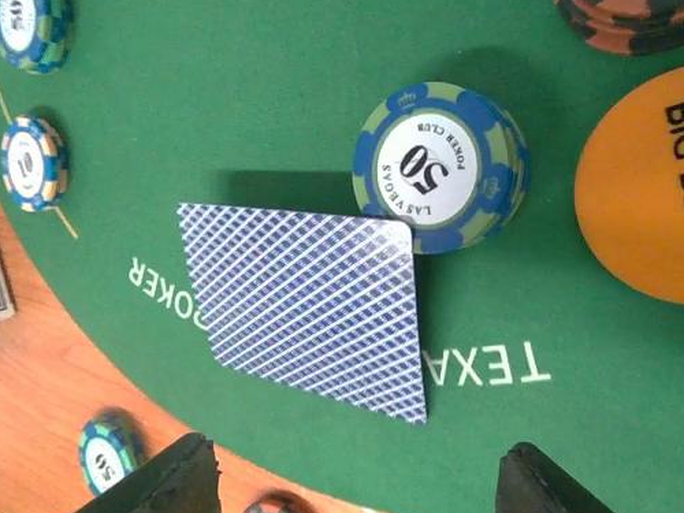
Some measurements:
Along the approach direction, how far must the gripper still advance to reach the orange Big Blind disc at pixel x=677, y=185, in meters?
0.038 m.

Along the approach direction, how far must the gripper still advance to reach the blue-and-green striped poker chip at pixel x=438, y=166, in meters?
0.052 m.

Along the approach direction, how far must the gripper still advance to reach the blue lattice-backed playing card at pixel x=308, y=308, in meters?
0.066 m.

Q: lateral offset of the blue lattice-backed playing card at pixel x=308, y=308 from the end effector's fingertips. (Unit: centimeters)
Left by 1.6 cm.

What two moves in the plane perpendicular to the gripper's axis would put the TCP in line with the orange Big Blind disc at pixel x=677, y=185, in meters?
Right by 0.065 m, up by 0.042 m.

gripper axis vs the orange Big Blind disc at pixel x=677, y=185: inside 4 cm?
No.

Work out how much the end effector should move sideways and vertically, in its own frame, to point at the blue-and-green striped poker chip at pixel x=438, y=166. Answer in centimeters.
Right by 1.7 cm, up by 4.2 cm.

